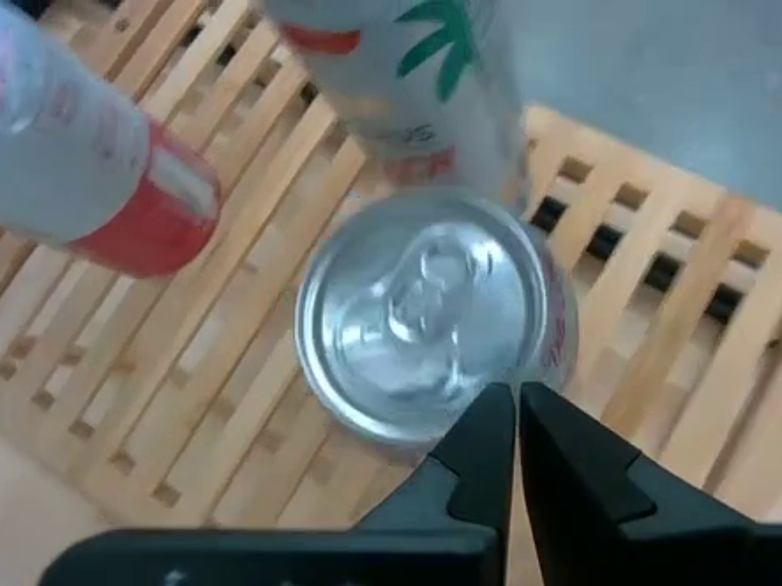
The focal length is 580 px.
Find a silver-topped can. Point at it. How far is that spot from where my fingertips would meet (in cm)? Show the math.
Where the fingertips would meet: pixel (524, 410), depth: about 10.9 cm
Silver-topped can: pixel (424, 332), depth: about 12.3 cm
Ahead = object depth - fingertip depth = 12.3 - 10.9 = 1.4 cm
Right of the fingertips: about -2.0 cm
Down from the fingertips: about -1.4 cm
Straight-line distance = sqrt(ahead^2 + right^2 + down^2) = sqrt(1.4^2 + (-2.0)^2 + (-1.4)^2) = 2.8 cm
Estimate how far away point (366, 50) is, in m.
0.122
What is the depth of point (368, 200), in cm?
26.5
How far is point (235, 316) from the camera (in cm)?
25.8
